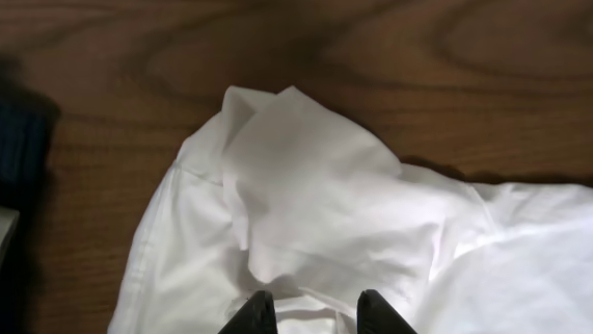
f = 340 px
Input: Give the lateral move that would center the gripper on the white cloth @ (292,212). Report lengths in centimetres.
Output: left by 1.5 cm
Input: How far should the end effector advance along its axis to be level with the white cloth in centimetres?
Output: 11.8 cm
